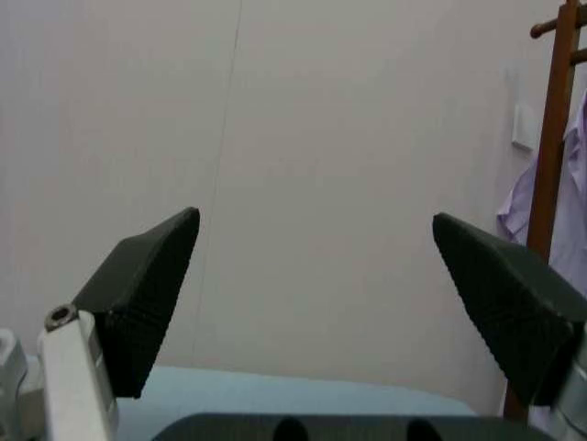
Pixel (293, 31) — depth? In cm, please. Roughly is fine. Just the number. 61
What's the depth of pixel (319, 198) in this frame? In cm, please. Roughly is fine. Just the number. 63
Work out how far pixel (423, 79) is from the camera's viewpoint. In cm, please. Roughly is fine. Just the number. 71
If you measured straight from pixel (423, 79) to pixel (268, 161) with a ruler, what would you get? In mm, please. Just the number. 414
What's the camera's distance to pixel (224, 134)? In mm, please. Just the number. 573
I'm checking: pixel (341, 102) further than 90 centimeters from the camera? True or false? false
